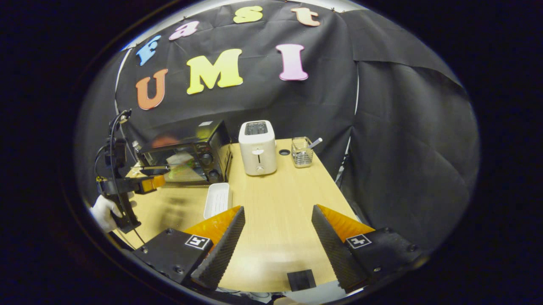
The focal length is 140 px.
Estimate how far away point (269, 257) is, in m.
0.229
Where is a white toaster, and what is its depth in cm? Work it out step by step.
Position in the image: (257, 136)
Edge pixels: (240, 150), (275, 145)
Size in the image = sqrt((275 - 240)^2 + (150 - 145)^2) = 35 px
Actual size ≈ 11.6 cm
Distance from the camera = focal length * actual size / size in the image = 140 * 11.6 / 35 = 46.4 cm
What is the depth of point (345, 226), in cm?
8.6
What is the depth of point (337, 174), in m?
1.006
